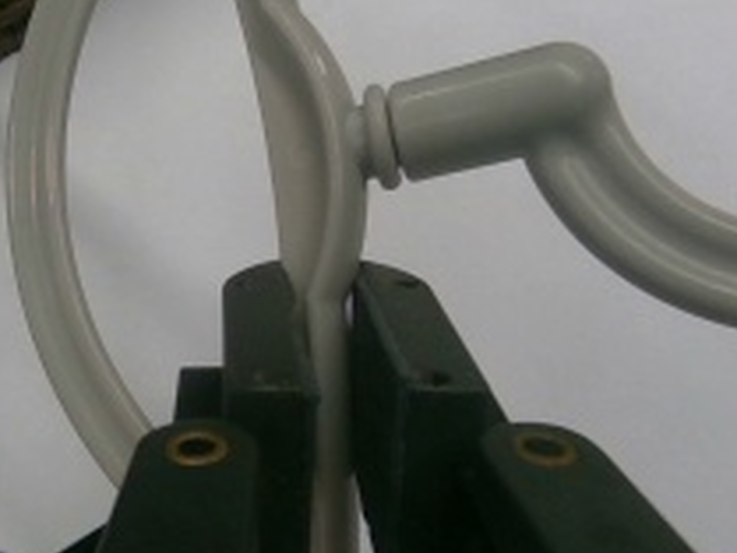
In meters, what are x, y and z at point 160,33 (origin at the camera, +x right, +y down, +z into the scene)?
(-0.095, -0.111, 0.341)

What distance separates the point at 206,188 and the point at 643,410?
0.170m

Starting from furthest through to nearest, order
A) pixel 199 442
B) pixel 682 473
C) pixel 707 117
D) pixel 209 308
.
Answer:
pixel 707 117
pixel 209 308
pixel 682 473
pixel 199 442

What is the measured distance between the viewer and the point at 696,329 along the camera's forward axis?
0.261 meters

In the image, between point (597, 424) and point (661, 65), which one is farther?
point (661, 65)

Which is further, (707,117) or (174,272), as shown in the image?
(707,117)

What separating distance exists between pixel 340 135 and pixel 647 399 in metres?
0.184

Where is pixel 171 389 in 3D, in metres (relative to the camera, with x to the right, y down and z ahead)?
(-0.066, 0.038, 0.248)

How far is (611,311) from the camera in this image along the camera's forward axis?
26.4 centimetres

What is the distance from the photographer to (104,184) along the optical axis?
295 mm

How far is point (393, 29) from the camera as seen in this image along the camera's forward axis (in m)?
0.338

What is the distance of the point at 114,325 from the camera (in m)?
0.261

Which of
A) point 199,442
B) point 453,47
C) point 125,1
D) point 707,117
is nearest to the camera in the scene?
point 199,442

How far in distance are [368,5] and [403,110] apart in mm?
274

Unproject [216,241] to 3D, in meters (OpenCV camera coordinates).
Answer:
(-0.057, -0.013, 0.280)

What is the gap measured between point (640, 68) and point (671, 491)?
170 millimetres

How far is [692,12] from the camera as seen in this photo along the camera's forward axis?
339 mm

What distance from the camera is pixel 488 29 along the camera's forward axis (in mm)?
337

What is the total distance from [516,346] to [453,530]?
0.600ft

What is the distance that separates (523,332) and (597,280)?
0.033 metres

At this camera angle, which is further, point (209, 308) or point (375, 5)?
point (375, 5)

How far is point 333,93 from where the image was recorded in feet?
0.313

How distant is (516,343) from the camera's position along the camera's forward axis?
0.258m
